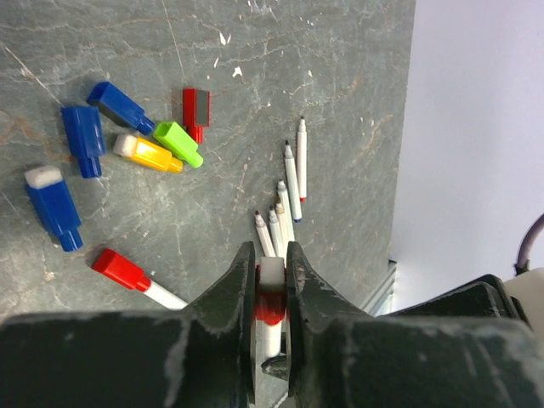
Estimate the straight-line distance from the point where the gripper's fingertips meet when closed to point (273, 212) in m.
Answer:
0.157

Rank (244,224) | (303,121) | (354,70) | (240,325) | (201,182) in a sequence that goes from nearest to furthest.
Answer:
1. (240,325)
2. (201,182)
3. (244,224)
4. (303,121)
5. (354,70)

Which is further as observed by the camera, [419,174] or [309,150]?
[419,174]

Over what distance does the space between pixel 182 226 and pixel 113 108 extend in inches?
3.59

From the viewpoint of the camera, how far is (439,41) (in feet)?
2.054

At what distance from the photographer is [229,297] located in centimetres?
8.5

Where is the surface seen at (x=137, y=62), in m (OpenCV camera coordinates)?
(-0.077, -0.077, 0.180)

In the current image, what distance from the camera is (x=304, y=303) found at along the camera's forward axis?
0.260 feet

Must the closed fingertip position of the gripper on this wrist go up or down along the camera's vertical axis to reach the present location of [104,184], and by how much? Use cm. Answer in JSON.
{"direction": "up", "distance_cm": 2.9}

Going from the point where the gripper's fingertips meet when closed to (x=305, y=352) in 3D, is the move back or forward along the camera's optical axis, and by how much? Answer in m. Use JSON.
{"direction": "back", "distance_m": 0.099}

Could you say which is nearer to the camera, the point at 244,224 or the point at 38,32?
the point at 38,32

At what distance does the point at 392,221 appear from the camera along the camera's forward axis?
2.289 feet

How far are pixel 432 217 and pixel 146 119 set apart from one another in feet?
2.197

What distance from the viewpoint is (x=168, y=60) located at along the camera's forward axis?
0.196 metres

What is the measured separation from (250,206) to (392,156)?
42.4 centimetres

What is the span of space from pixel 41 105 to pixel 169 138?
0.204 feet

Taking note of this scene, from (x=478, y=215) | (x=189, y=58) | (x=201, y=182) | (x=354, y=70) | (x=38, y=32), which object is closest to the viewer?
(x=38, y=32)

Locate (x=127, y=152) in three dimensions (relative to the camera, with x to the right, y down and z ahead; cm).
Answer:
(-7.8, -2.7, 17.2)

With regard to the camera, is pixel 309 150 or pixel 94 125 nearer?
pixel 94 125

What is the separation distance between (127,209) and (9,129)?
0.067m

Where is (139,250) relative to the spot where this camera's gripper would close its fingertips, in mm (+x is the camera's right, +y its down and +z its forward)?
(-81, 9, 51)

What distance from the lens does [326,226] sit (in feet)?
1.393

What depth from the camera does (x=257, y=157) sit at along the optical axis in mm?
283

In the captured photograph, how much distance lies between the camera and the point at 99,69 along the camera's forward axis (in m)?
0.164

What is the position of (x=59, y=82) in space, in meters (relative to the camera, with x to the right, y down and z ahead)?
(-0.100, -0.056, 0.151)

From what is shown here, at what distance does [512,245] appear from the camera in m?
0.638

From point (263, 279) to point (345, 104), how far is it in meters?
0.338
